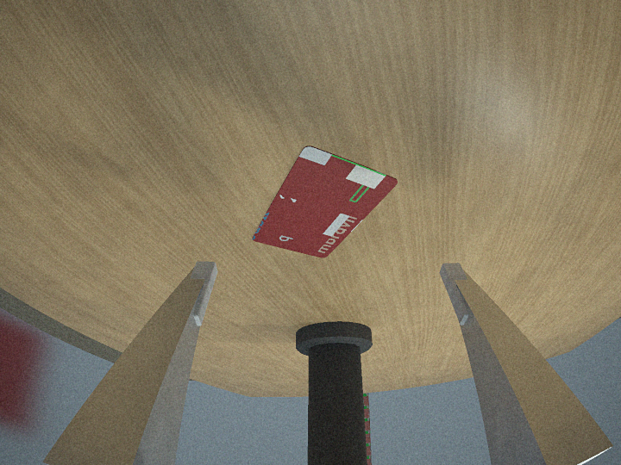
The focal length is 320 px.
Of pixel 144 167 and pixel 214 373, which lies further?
pixel 214 373

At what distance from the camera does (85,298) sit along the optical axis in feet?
1.011

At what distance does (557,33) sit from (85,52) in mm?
195

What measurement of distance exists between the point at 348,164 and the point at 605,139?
15.6 cm

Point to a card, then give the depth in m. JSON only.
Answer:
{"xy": [321, 202], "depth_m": 0.177}

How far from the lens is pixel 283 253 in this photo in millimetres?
222

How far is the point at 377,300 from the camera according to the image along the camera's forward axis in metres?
0.291

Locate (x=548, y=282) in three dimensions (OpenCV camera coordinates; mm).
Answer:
(254, 54, 278)

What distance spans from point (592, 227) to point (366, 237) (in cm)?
19.9

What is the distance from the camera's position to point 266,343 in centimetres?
40.5

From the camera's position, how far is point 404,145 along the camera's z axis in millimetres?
145

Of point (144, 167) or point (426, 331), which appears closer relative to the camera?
point (144, 167)

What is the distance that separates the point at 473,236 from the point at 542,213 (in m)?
0.055

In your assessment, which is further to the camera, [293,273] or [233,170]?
[293,273]

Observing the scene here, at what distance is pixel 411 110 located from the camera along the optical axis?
128 millimetres

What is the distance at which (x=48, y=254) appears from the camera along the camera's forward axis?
0.752 feet

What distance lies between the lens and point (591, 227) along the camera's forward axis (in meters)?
0.197

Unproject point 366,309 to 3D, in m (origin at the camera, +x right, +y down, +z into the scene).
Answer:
(0.055, 0.076, 0.308)
